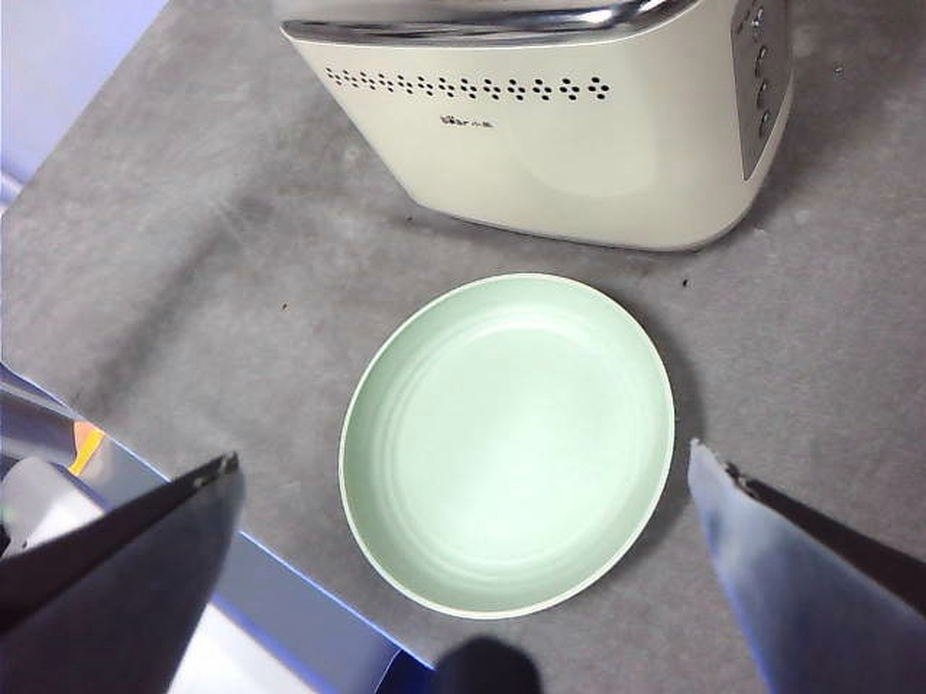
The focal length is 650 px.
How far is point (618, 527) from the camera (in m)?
0.333
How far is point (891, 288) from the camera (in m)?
0.341
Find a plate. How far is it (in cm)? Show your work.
Pixel: (507, 441)
Edges: (506, 275), (506, 616)
Size in the image = 616 - 275 = 341 px
True size ≈ 20.0 cm
Distance = focal length * true size / size in the image = 650 * 20.0 / 341 = 38.1 cm
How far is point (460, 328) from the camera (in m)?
0.422
